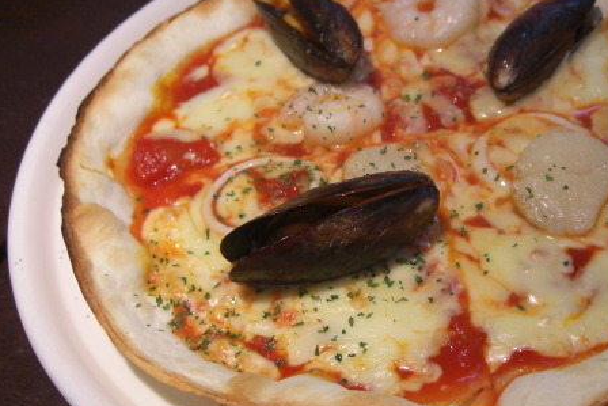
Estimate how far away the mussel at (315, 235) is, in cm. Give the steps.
Opposite edges: (223, 257), (439, 193)
True span ≈ 7.4 cm
Span in the image = sqrt((439 - 223)^2 + (257 - 193)^2) = 225 px
Focal length ≈ 950 px
Distance = focal length * true span / span in the image = 950 * 7.4 / 225 = 31.2 cm
